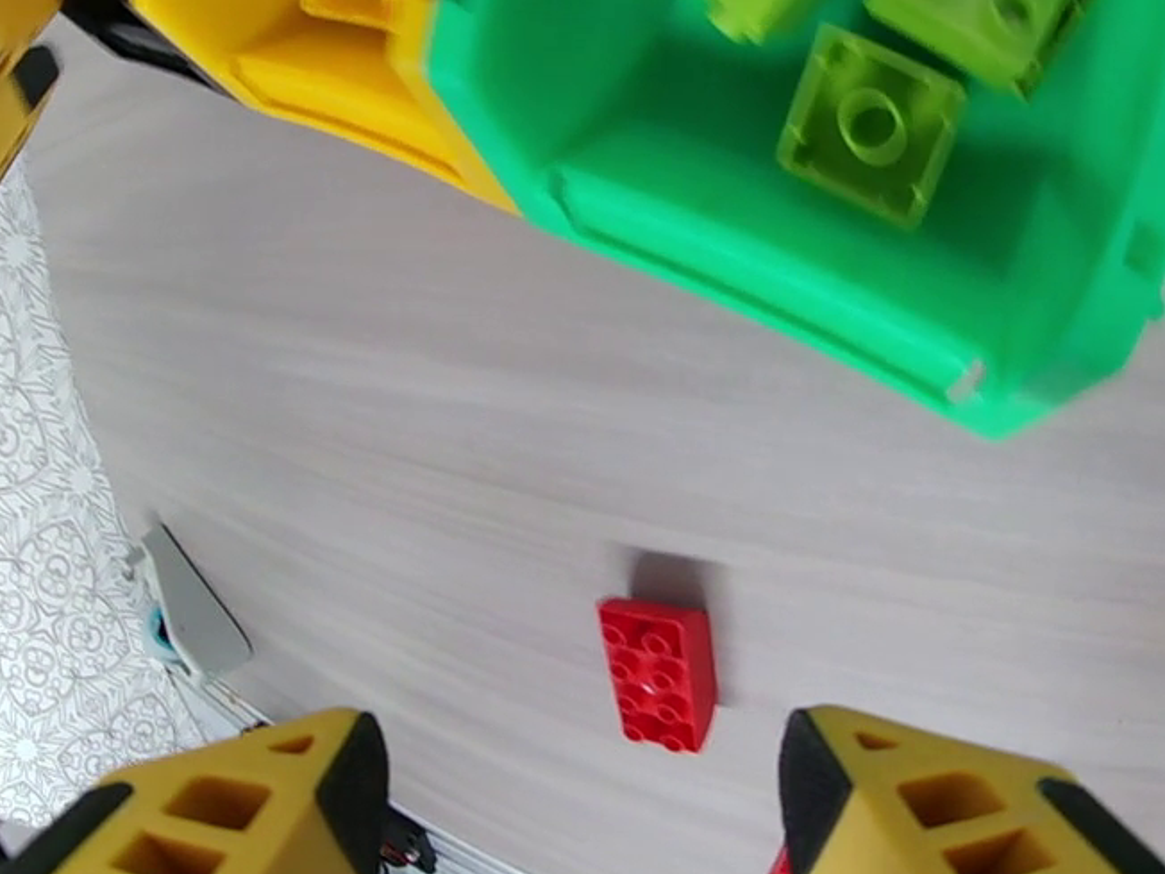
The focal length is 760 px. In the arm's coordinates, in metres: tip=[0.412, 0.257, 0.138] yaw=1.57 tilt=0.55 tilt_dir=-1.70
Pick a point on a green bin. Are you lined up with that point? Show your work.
Green bin: pixel (601, 111)
Spot straight below the gripper: (850, 400)
Gap right in the picture ≈ -0.055 m
Gap up in the picture ≈ 0.071 m
Picture right, in the arm's axes = (cos(yaw), sin(yaw)) = (cos(1.57), sin(1.57)) = (0.001, 1.000)
Picture up, in the arm's axes = (-sin(yaw), cos(yaw)) = (-1.000, 0.001)
Move = gap right · picture right + gap up · picture up = -0.055 · (0.001, 1.000) + 0.071 · (-1.000, 0.001) = (-0.071, -0.055) m
Target = tip + move = (0.412, 0.257) + (-0.071, -0.055) = (0.341, 0.202) m
Distance to move = √((-0.071)² + (-0.055)²) = 0.090 m
Lined up (within 0.02 m)? 0.090 ≥ 0.02, so no
